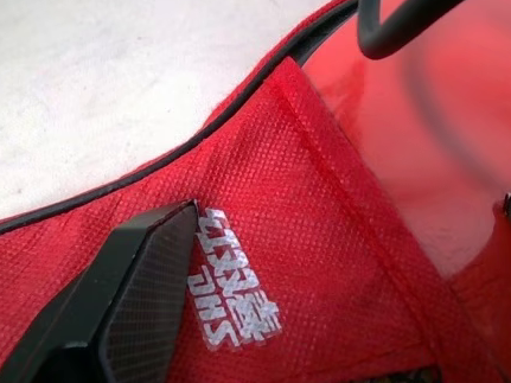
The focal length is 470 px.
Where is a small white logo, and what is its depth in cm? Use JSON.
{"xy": [248, 320], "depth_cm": 9.0}
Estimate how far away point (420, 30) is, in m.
0.070
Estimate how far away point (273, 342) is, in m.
0.088
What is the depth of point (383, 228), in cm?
9.7
